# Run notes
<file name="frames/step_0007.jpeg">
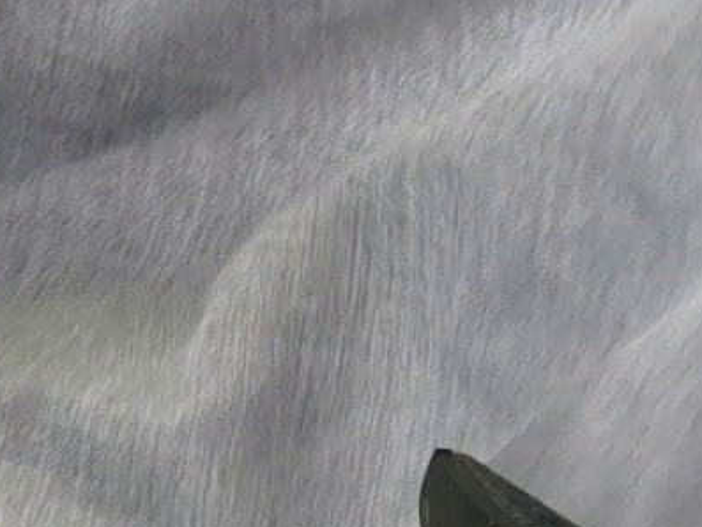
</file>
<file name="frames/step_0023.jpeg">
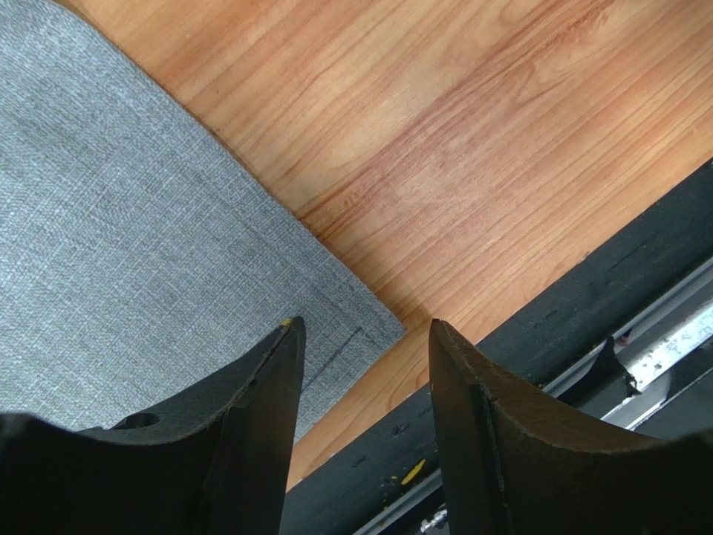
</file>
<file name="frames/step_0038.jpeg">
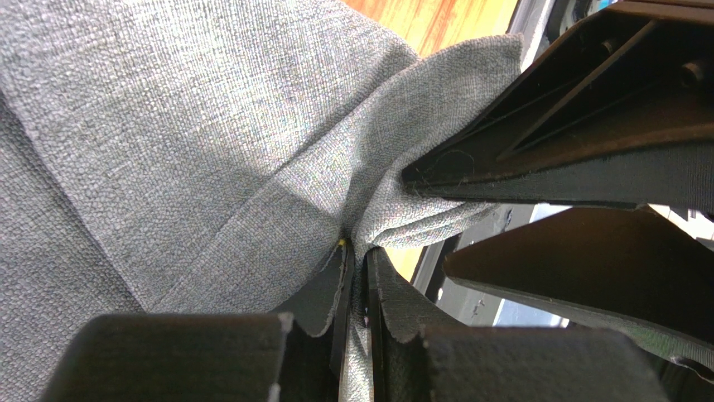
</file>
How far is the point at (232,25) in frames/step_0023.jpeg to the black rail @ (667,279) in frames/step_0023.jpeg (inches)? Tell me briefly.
Best guess: 6.8 inches.
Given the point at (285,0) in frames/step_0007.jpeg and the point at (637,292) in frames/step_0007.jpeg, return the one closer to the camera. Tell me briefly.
The point at (285,0) in frames/step_0007.jpeg is closer.
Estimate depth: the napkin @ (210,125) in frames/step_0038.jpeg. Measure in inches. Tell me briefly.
About 4.0 inches.
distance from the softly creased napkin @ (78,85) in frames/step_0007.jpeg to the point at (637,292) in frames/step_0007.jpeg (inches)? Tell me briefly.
Looks like 5.5 inches.
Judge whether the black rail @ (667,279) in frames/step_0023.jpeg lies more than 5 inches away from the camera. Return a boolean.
True
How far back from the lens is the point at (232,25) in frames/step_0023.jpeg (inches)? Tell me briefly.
Close to 5.5 inches.
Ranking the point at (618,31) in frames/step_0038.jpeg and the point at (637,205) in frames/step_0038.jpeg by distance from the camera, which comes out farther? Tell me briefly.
I think the point at (618,31) in frames/step_0038.jpeg.
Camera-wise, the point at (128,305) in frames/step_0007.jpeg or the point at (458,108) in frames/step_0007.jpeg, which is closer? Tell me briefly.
The nearer one is the point at (128,305) in frames/step_0007.jpeg.
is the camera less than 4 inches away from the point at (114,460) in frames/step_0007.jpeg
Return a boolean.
False
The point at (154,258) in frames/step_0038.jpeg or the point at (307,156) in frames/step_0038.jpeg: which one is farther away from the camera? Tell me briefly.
the point at (307,156) in frames/step_0038.jpeg
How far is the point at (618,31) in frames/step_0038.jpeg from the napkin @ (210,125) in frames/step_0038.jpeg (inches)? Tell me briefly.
Somewhere around 4.6 inches.
